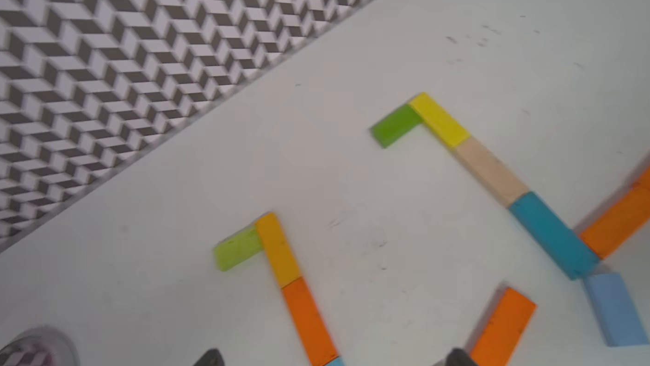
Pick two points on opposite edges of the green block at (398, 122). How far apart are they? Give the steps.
Real size ≈ 6.2 cm
Opposite edges: (376, 139), (415, 111)
Size in pixels = √((415 − 376)² + (139 − 111)²) = 48 px
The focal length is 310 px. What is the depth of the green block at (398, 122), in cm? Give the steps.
Depth = focal length × real size ÷ size in pixels = 310 × 6.2 ÷ 48 = 40.0 cm
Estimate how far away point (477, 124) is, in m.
0.395
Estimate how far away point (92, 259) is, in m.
0.444
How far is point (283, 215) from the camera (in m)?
0.403
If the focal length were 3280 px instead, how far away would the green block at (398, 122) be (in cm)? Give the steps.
Depth = focal length × real size ÷ size in pixels = 3280 × 6.2 ÷ 48 = 423.7 cm
